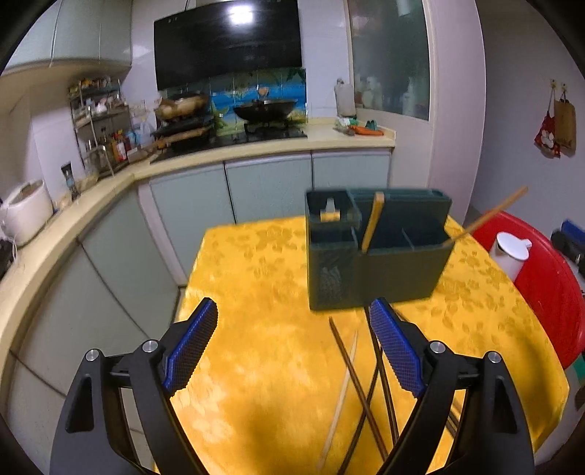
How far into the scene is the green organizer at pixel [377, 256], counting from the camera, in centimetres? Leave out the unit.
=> 25.7
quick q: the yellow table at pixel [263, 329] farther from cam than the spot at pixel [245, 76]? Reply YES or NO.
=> NO
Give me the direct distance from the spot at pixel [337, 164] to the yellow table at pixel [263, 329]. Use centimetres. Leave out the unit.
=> 80.4
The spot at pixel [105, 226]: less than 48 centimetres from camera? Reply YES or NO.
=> NO
